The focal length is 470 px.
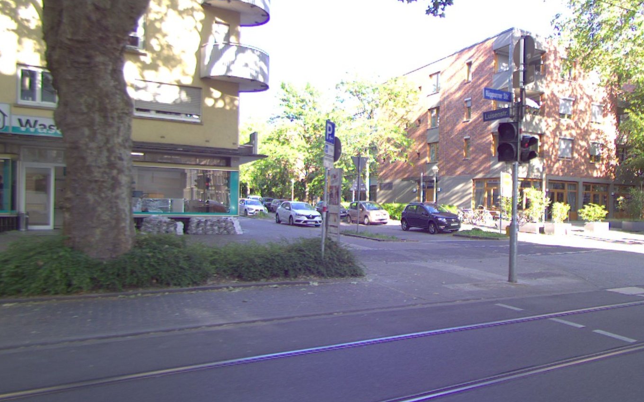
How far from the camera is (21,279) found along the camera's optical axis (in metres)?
6.93

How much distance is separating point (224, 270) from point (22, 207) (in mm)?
15994

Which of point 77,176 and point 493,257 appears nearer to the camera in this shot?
point 77,176

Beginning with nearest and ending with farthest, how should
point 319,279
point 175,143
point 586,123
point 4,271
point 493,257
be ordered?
point 4,271 → point 319,279 → point 493,257 → point 175,143 → point 586,123

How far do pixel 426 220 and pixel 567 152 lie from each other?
17998mm

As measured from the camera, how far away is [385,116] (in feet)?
130

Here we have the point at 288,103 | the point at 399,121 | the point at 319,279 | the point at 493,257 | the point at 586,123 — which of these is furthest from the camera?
the point at 288,103

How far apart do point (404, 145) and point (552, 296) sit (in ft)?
117

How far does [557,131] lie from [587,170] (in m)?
4.58

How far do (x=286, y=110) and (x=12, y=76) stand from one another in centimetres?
3857

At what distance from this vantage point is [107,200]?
7.47 metres

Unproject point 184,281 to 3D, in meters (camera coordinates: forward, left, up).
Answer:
(7.92, 2.22, -1.28)

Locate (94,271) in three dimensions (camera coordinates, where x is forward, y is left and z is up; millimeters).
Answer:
(7294, 3351, -1001)

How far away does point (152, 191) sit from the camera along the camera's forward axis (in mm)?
20581

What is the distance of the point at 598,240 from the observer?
18.2m

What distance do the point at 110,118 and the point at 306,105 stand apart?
46.4 metres

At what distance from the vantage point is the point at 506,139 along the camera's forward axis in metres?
8.75

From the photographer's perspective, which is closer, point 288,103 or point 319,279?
point 319,279

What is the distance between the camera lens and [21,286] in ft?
22.6

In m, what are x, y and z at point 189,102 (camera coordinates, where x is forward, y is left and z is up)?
(18.79, 5.09, 3.67)

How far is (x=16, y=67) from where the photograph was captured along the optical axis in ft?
55.0

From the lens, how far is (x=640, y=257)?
12.5m

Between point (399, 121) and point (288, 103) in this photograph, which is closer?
point (399, 121)
